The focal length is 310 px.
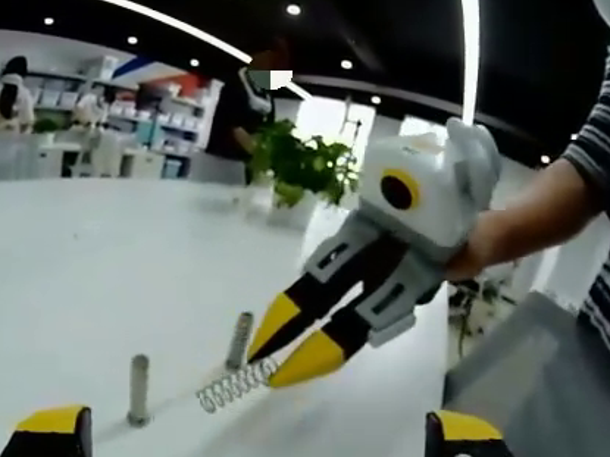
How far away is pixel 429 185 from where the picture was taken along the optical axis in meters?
0.16

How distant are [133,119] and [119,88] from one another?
814 millimetres

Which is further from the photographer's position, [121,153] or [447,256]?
[121,153]

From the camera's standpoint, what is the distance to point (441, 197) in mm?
157

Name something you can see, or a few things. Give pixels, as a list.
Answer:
- spring (237,381)

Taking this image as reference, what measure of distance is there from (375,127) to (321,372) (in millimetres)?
5442

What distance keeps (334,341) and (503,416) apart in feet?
0.82

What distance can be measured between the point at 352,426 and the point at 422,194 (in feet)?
0.66

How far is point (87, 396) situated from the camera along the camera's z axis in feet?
0.53

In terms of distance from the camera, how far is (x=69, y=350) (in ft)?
0.65

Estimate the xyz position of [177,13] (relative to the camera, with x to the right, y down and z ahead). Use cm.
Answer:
(-166.0, -316.8, 340.8)

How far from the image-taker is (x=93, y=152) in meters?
2.23

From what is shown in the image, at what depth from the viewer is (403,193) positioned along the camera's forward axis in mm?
173

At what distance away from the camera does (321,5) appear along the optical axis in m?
2.95

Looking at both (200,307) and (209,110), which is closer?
(200,307)

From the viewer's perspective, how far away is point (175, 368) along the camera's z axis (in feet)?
0.77

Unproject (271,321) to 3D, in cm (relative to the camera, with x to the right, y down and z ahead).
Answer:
(-2.1, 5.8, 18.8)

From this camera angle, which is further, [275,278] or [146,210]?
[146,210]
